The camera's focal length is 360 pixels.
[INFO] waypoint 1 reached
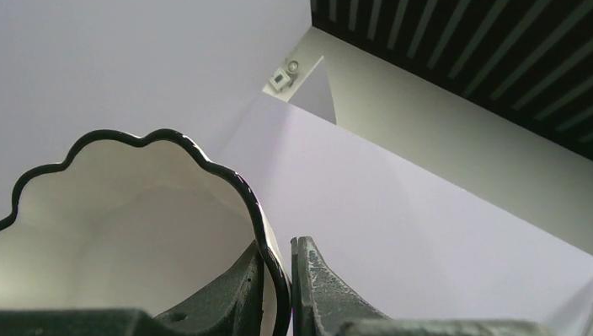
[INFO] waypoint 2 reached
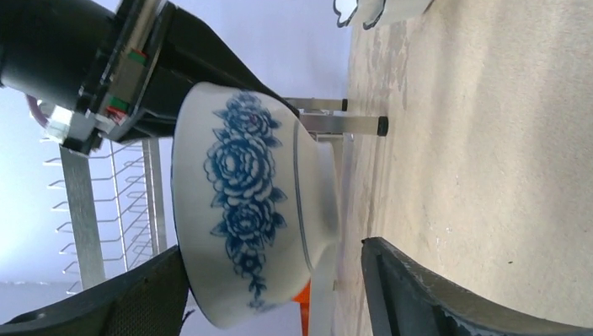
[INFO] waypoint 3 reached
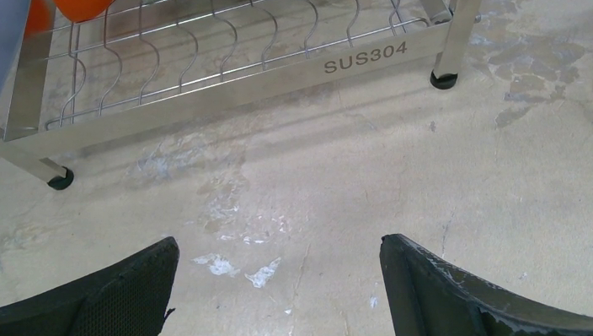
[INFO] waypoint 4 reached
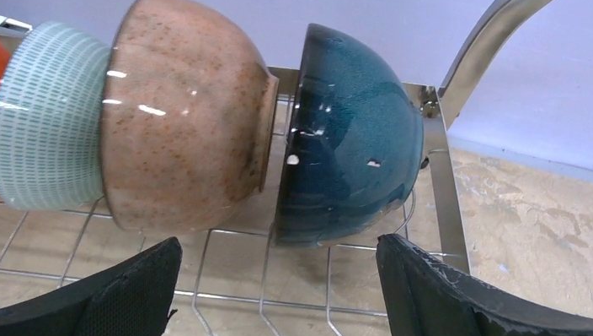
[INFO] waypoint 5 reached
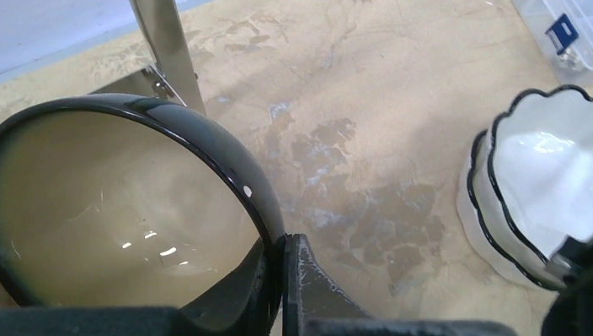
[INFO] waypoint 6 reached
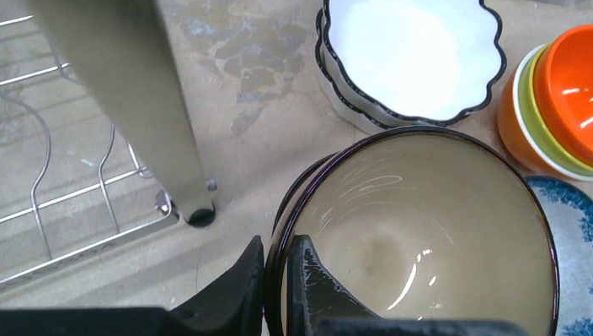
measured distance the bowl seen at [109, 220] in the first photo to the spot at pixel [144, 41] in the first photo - 0.536 m
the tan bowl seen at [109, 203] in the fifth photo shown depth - 0.157 m
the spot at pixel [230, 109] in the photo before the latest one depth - 0.304 m
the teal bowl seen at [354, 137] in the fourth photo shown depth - 0.156 m
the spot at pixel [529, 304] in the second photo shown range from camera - 0.169 m
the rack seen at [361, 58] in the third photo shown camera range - 0.278 m
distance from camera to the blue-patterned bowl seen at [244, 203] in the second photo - 0.129 m
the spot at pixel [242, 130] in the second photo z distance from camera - 0.137 m
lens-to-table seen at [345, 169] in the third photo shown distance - 0.312 m
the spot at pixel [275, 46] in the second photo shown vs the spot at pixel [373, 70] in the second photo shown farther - The spot at pixel [275, 46] in the second photo shown
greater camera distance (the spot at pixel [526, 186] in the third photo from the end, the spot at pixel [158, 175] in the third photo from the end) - The spot at pixel [526, 186] in the third photo from the end
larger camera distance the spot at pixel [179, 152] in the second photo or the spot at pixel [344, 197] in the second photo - The spot at pixel [344, 197] in the second photo
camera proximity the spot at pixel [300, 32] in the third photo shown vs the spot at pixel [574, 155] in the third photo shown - The spot at pixel [574, 155] in the third photo shown
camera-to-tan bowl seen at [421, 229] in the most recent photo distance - 0.184 m
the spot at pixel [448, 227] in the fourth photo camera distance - 0.223 m
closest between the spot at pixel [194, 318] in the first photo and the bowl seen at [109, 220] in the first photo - The spot at pixel [194, 318] in the first photo
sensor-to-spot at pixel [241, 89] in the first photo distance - 1.003 m
